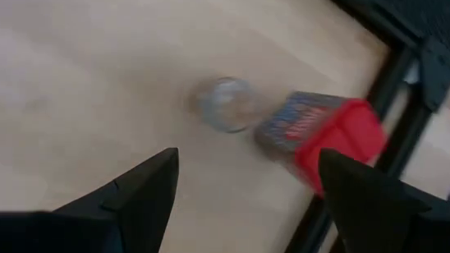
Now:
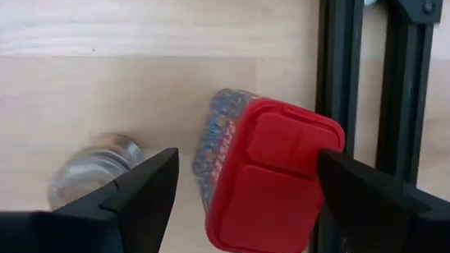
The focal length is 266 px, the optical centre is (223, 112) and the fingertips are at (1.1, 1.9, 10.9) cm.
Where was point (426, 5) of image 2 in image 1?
[436, 100]
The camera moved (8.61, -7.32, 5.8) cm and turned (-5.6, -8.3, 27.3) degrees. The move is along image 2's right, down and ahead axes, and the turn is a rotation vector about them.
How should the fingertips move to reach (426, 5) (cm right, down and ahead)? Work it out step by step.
Same point in image 1: (436, 100)
Lens distortion: small
Corrected for the turn = (436, 100) rotated by (5.6, 8.3, -27.3) degrees = (472, -52)
Disparity in y = -52 - 5 = -57 px
Pixels from centre = -52 - 112 = -164 px
Depth = (focal length * move down - pixels from centre * move ahead) / disparity = (266 * (-7.32) - (-164) * 5.8) / (-57) = (-1947.12 - (-951.2)) / (-57) = -995.92 / (-57) = 17.5 cm
Right of the camera ~ 13.5 cm
Down from the camera ~ -7.1 cm
Offset = (right, down, depth) - fingertips = (13.5, -7.1, 17.5) - (1.1, 1.9, 10.9) = (12.4, -9.0, 6.6) cm
Between the fingers? no
